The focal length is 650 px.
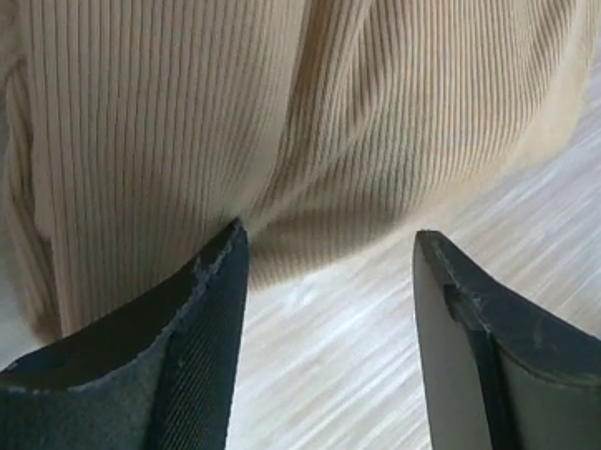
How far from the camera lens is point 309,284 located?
0.633 ft

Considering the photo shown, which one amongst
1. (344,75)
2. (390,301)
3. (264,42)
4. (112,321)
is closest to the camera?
(112,321)

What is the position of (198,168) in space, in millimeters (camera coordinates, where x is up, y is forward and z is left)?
(11, 131, 20)

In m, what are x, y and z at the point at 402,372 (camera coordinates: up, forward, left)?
(-0.056, 0.252, -0.039)

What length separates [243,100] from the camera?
0.424 ft

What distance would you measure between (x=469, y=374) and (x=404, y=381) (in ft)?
0.56

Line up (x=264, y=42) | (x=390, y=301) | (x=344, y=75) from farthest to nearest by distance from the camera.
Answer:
1. (x=390, y=301)
2. (x=344, y=75)
3. (x=264, y=42)

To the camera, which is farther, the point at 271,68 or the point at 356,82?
the point at 356,82

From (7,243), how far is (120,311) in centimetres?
4.2

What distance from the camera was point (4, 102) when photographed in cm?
11.6

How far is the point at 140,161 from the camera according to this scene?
124 mm

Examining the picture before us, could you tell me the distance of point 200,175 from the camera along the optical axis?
13.2 cm

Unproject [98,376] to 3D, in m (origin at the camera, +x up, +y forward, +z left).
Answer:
(-0.015, 0.070, 0.021)

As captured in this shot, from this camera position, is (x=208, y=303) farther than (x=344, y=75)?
No

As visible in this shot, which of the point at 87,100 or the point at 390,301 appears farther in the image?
the point at 390,301

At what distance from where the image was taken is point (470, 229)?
0.25 metres

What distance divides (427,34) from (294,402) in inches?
4.76

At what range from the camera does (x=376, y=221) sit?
0.17 m

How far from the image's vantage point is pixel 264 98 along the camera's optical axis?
133 millimetres

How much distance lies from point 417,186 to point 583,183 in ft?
0.57

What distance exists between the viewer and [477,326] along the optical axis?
8.9cm

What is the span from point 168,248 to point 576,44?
0.14m

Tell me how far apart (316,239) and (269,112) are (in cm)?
4.2
